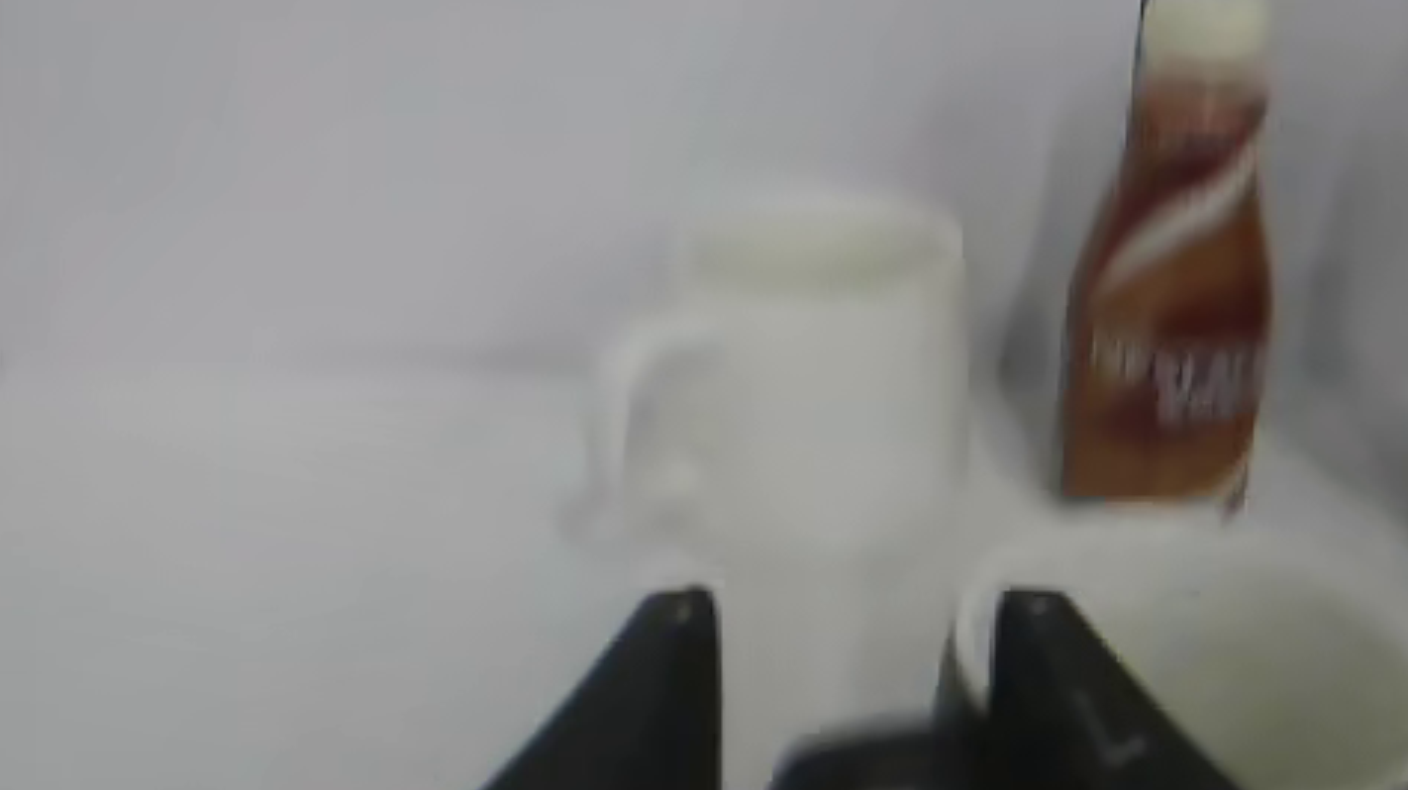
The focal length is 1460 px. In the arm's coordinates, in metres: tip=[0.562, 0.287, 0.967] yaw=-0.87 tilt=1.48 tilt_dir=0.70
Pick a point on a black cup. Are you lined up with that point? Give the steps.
Black cup: pixel (1302, 687)
Going straight down, the gripper lands: below the image
Error right in the image ≈ 0.087 m
Error up in the image ≈ 0.112 m
Image right, in the arm's axes = (cos(yaw), sin(yaw)) = (cos(-0.87), sin(-0.87)) = (0.645, -0.764)
Image up, in the arm's axes = (-sin(yaw), cos(yaw)) = (0.764, 0.645)
Move = error right · image right + error up · image up = 0.087 · (0.645, -0.764) + 0.112 · (0.764, 0.645) = (0.142, 0.006) m
New position = tip + move = (0.562, 0.287) + (0.142, 0.006) = (0.704, 0.293) m
Distance to move = √(0.142² + 0.006²) = 0.142 m
Lined up (within 0.02 m)? 0.142 ≥ 0.02, so no
